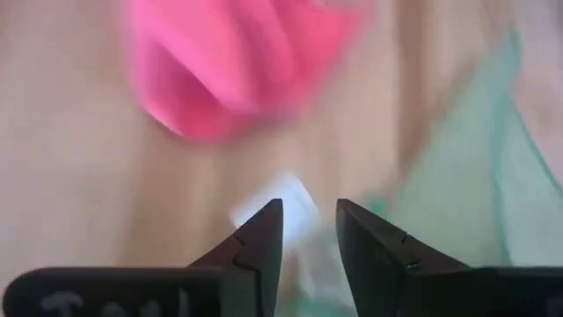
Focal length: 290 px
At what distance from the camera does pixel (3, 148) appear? 16.0 centimetres
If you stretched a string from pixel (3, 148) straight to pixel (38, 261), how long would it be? 6.7 centimetres
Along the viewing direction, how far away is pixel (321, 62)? 21.6 centimetres
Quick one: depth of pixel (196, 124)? 18.4 centimetres
